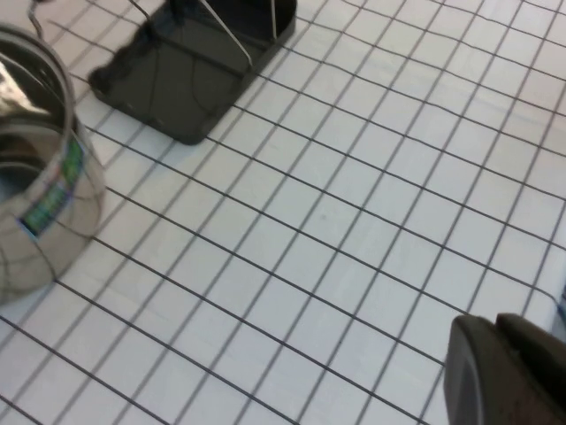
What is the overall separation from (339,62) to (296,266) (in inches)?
9.80

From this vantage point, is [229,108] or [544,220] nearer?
[544,220]

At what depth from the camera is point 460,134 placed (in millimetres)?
536

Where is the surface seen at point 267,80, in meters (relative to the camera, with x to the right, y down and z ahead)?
(-0.013, -0.151, 0.579)

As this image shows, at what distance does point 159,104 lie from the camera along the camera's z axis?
56.9cm

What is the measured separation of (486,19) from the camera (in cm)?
61.0

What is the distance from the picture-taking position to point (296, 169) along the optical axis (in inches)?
20.55

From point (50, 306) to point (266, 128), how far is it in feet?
0.864

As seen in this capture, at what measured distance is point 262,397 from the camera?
41.9cm

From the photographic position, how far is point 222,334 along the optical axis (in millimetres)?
445

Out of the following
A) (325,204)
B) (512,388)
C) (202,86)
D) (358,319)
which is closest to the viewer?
(512,388)

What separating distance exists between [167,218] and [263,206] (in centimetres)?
9.1

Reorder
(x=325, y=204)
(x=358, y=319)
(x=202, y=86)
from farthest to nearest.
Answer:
(x=202, y=86) > (x=325, y=204) > (x=358, y=319)

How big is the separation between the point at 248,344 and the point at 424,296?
15.4 cm

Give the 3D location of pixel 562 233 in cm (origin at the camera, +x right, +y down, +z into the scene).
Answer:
(25.3, 1.2, 48.0)

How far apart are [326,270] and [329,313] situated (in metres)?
0.039

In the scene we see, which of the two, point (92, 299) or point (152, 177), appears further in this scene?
point (152, 177)

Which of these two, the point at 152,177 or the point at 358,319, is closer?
the point at 358,319

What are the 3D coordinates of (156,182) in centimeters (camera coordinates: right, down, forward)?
(-11.9, -3.6, 52.1)

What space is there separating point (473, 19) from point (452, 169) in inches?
8.28

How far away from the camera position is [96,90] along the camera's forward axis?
56.3cm

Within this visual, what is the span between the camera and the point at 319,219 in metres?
0.494

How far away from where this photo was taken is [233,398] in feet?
1.377
